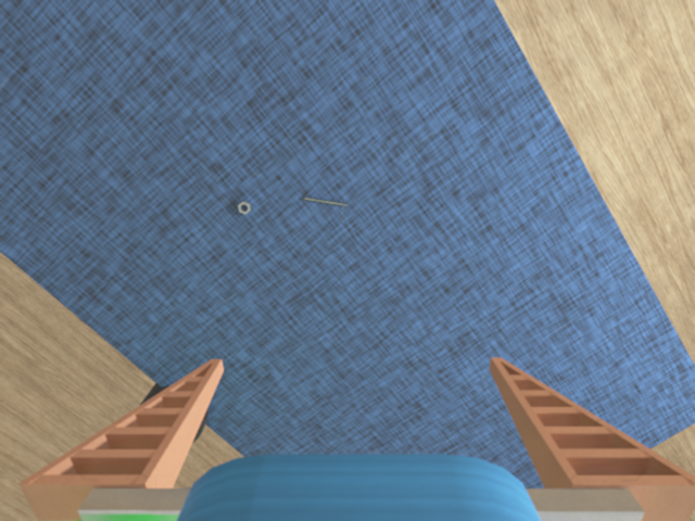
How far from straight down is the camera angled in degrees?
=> 18
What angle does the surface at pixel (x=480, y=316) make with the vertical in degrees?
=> 90
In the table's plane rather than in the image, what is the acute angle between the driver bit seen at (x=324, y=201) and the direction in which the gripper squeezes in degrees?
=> 10
